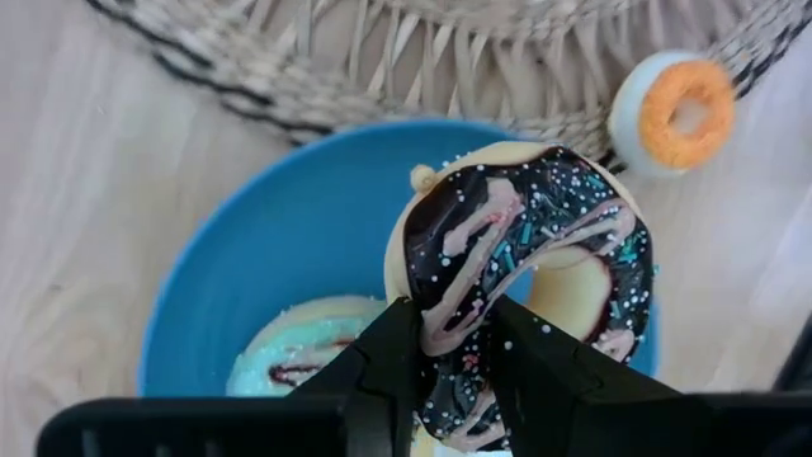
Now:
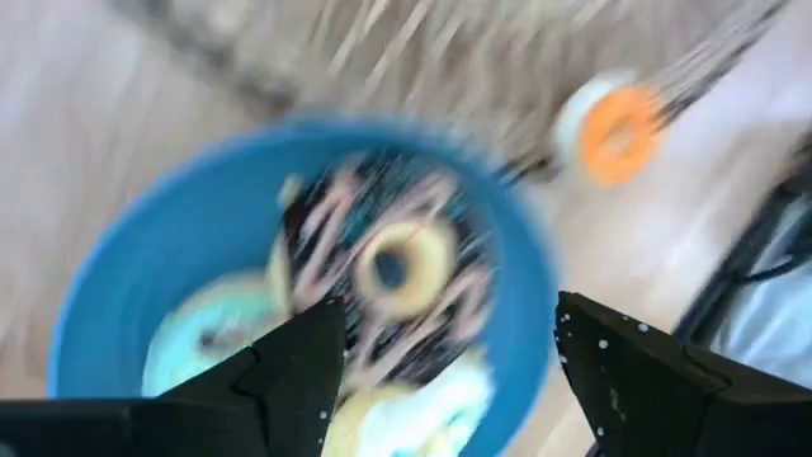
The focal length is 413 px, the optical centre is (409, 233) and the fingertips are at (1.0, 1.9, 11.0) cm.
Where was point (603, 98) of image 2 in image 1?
[663, 74]
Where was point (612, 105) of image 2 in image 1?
[675, 80]
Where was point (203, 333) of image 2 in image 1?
[270, 368]
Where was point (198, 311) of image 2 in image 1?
[266, 345]
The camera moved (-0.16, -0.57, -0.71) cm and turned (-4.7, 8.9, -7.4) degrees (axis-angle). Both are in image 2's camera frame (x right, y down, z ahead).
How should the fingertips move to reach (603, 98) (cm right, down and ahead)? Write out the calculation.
Same point in image 1: (663, 74)
Lens distortion: small
Without the rotation = (663, 74) rotated by (4.7, -8.9, 7.4) degrees = (607, 78)
Disparity in y = 78 - 98 = -20 px
Pixels from centre = 78 - 233 = -155 px
Depth = (focal length × move down - pixels from centre × move ahead) / disparity = (413 × (-0.57) - (-155) × (-0.71)) / (-20) = (-235.41 - 110.05) / (-20) = -345.46 / (-20) = 17.3 cm
Right of the camera = (x - centre x) × depth / focal length = (603 - 409) × 17.3 / 413 = 8.1 cm
Down from the camera = (y - centre y) × depth / focal length = (98 - 233) × 17.3 / 413 = -5.7 cm
From the fingertips = (right, down, depth) - fingertips = (8.1, -5.7, 17.3) - (1.0, 1.9, 11.0) = (7.1, -7.6, 6.3) cm
Between the fingers? no
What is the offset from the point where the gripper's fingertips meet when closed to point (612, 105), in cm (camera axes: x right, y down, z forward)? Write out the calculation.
Same point in image 1: (675, 80)
Lens distortion: small
Without the rotation = (675, 80) rotated by (4.7, -8.9, 7.4) degrees = (616, 85)
Disparity in y = 85 - 105 = -20 px
Pixels from centre = 85 - 233 = -148 px
Depth = (focal length × move down - pixels from centre × move ahead) / disparity = (413 × (-0.57) - (-148) × (-0.71)) / (-20) = (-235.41 - 105.08) / (-20) = -340.49 / (-20) = 17.0 cm
Right of the camera = (x - centre x) × depth / focal length = (612 - 409) × 17.0 / 413 = 8.4 cm
Down from the camera = (y - centre y) × depth / focal length = (105 - 233) × 17.0 / 413 = -5.3 cm
From the fingertips = (right, down, depth) - fingertips = (8.4, -5.3, 17.0) - (1.0, 1.9, 11.0) = (7.4, -7.2, 6.0) cm
Between the fingers? no
